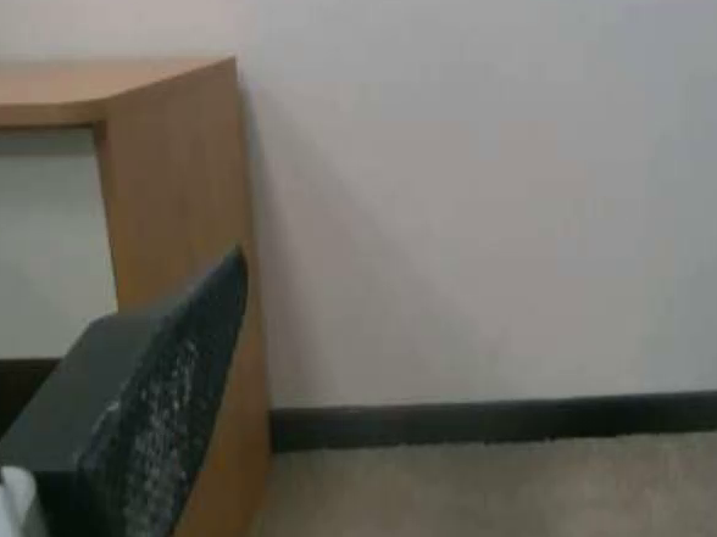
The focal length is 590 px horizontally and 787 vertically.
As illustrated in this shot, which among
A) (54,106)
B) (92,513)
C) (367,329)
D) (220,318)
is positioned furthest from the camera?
(367,329)

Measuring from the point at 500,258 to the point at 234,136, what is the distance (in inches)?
14.89

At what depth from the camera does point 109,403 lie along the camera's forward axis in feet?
0.263

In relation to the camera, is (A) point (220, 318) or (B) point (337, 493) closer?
(A) point (220, 318)

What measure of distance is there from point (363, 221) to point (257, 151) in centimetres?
15.8

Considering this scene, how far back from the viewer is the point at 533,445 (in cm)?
87.7

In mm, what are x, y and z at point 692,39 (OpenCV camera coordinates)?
(434, -225, 710)

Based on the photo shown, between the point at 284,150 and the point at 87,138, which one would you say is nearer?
the point at 87,138

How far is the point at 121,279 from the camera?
20.36 inches

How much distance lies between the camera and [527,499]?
0.786 m

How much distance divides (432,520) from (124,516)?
2.435 ft

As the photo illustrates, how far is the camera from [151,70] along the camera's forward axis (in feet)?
2.198

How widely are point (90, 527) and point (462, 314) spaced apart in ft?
2.632

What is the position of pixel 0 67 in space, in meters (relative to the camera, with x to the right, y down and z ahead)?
(-0.424, -0.182, 0.765)

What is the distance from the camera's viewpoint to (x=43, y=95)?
20.52 inches

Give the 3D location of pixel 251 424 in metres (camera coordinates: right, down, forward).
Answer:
(-0.139, 0.156, 0.824)

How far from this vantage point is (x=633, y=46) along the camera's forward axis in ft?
2.367

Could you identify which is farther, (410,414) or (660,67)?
(410,414)

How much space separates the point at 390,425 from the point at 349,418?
0.206 ft

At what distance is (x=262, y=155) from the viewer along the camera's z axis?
815mm

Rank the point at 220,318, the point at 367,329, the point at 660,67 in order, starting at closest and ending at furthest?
the point at 220,318
the point at 660,67
the point at 367,329

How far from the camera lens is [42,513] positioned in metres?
0.073

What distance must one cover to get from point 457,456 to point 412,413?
8.3 cm
